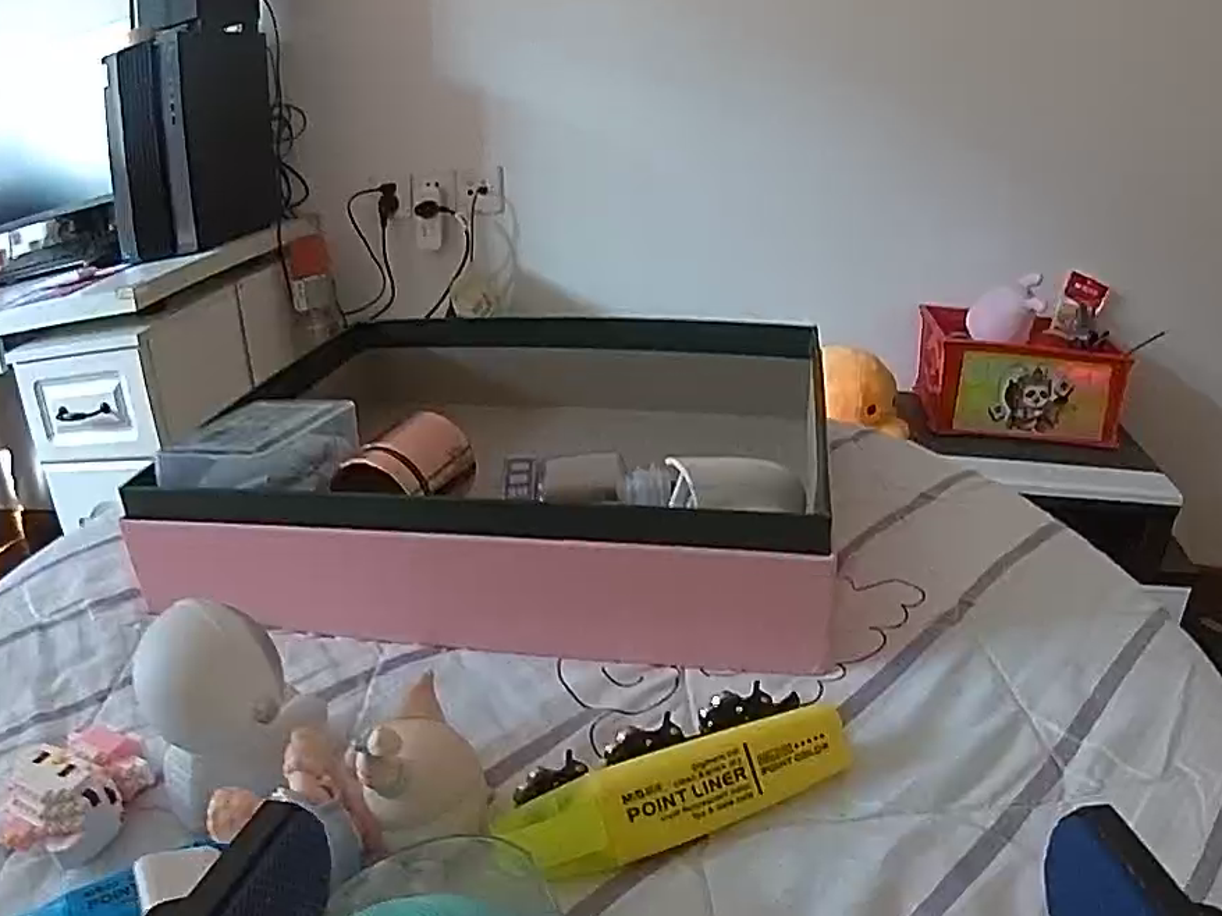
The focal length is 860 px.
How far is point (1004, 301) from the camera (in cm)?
123.6
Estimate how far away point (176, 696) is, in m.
0.195
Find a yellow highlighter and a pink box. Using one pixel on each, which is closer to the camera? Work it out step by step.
Yellow highlighter: pixel (678, 794), depth ~ 22.0 cm
Pink box: pixel (600, 579), depth ~ 27.9 cm
Comparison: 22.0 < 27.9
Answer: yellow highlighter
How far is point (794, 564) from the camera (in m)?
0.268
